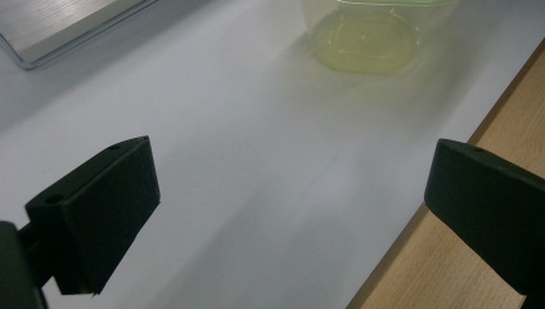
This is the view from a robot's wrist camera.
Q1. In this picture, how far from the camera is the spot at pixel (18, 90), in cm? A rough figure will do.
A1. 19 cm.

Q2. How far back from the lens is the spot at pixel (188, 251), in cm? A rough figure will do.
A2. 12 cm.

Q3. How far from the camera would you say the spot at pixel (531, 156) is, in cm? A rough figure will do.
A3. 16 cm.

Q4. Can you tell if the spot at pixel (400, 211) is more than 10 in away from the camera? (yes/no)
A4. No.

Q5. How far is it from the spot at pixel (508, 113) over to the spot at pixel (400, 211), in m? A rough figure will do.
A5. 0.11 m.

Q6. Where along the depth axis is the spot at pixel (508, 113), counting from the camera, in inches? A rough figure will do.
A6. 7 in.

